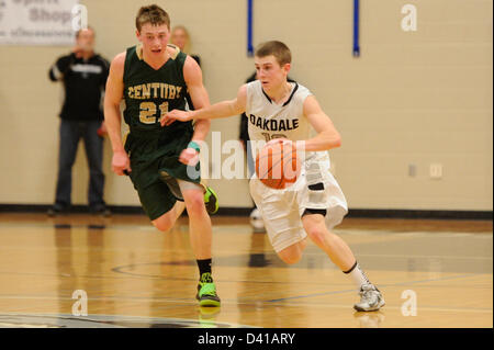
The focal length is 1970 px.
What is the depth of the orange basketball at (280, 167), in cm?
1033.6
